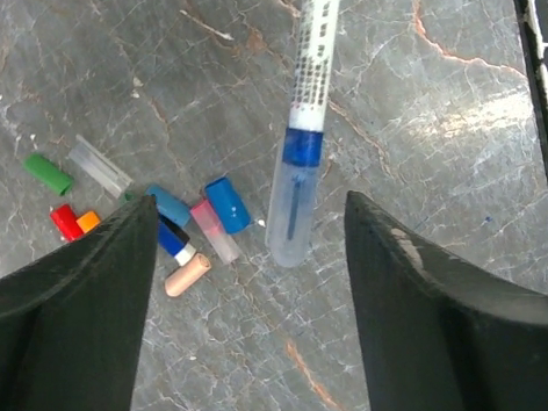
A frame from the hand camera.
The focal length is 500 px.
what sideways move puts the gripper in line with the stubby blue pen cap located at (225, 201), in centimetres? Count right as positive.

-1.5

Would the gripper still be short of the stubby blue pen cap located at (225, 201) after advancing 14 cm in the direction it points? (Y/N)

N.

